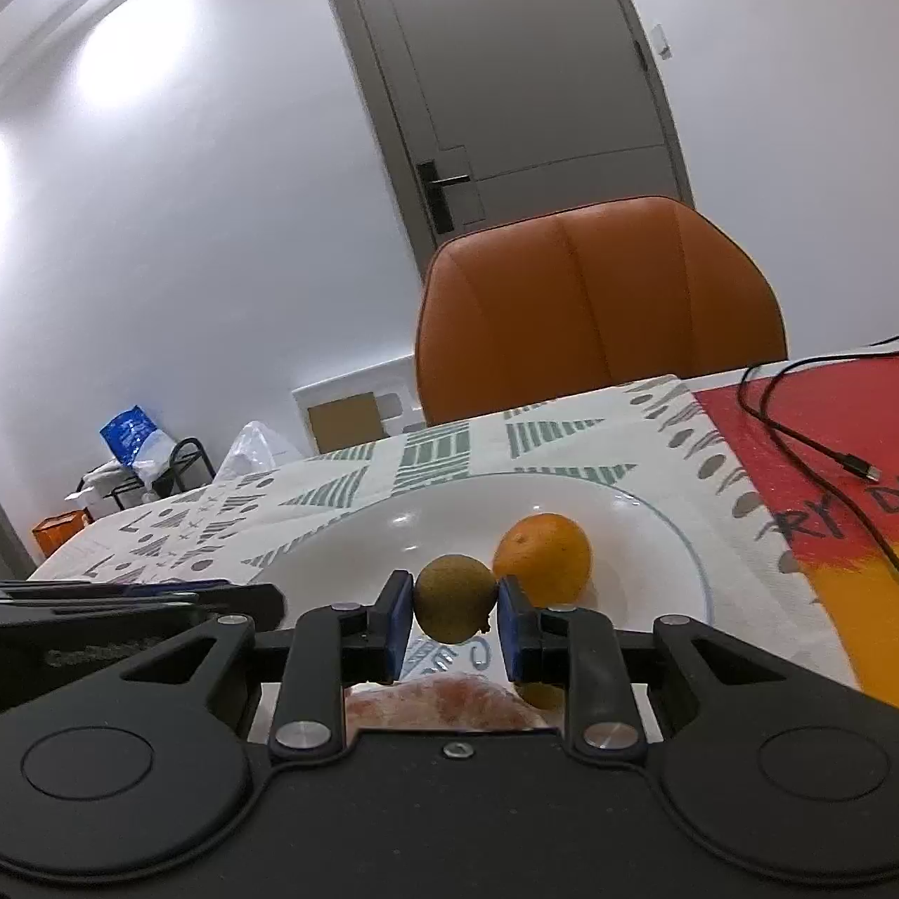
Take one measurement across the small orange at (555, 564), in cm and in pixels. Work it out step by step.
Real size ~ 3.9 cm
Edges: (509, 530), (585, 587)
Size in the image = sqrt((585 - 509)**2 + (587 - 530)**2) = 95 px
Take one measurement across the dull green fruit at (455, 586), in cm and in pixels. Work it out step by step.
Real size ~ 2.3 cm
Edges: (452, 643), (457, 554)
Size in the image = sqrt((457 - 452)**2 + (643 - 554)**2) = 89 px
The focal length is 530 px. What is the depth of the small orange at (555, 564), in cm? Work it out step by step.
Depth = focal length * real size / size in the image = 530 * 3.9 / 95 = 21.8 cm
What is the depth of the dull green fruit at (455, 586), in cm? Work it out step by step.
Depth = focal length * real size / size in the image = 530 * 2.3 / 89 = 13.7 cm
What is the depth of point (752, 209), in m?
1.033
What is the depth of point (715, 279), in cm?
58.3
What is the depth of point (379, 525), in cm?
27.0
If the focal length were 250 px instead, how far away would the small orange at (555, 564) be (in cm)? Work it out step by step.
Depth = focal length * real size / size in the image = 250 * 3.9 / 95 = 10.3 cm
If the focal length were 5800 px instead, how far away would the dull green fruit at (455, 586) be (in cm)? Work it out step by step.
Depth = focal length * real size / size in the image = 5800 * 2.3 / 89 = 149.9 cm
